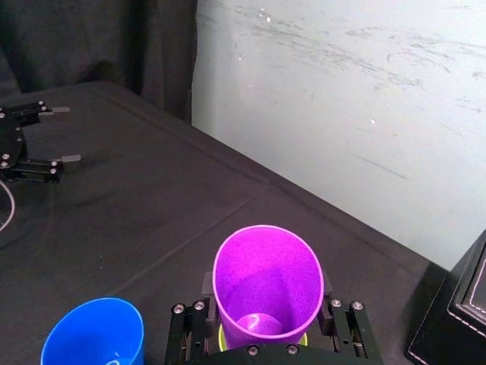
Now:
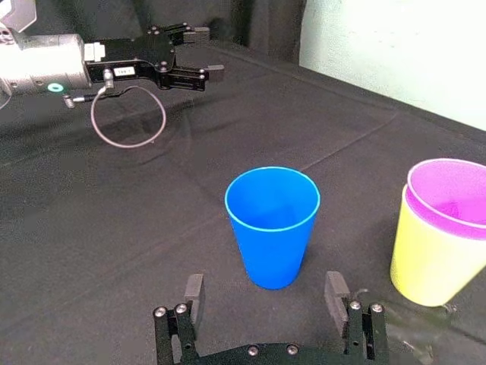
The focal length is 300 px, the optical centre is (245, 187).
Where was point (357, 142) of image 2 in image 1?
[224, 220]
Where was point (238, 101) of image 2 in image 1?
[115, 167]
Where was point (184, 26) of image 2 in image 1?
[40, 105]
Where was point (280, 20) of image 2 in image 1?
[173, 67]
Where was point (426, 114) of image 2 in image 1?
[289, 187]
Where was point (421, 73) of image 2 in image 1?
[298, 130]
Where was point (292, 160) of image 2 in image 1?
[159, 244]
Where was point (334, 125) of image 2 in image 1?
[207, 199]
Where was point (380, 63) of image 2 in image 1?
[266, 116]
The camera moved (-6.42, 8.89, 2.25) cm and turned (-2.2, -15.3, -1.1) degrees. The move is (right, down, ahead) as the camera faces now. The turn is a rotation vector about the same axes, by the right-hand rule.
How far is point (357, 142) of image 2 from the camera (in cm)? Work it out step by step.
Same point in image 1: (224, 220)
Lens distortion: small
Corrected for the turn = (224, 220) rotated by (2.2, 15.3, 1.1) degrees = (304, 209)
Disparity in y = 209 - 142 = 67 px
Pixels from centre = 209 - 187 = 22 px
Depth = (focal length * move down - pixels from centre * move ahead) / disparity = (300 * 8.89 - 22 * 2.25) / 67 = (2667 - 49.5) / 67 = 2617.5 / 67 = 39.1 cm
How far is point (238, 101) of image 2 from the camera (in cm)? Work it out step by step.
Same point in image 1: (115, 167)
Lens distortion: small
Corrected for the turn = (115, 167) rotated by (2.2, 15.3, 1.1) degrees = (202, 156)
Disparity in y = 156 - 101 = 55 px
Pixels from centre = 156 - 187 = -31 px
Depth = (focal length * move down - pixels from centre * move ahead) / disparity = (300 * 8.89 - (-31) * 2.25) / 55 = (2667 - (-69.75)) / 55 = 2736.75 / 55 = 49.8 cm
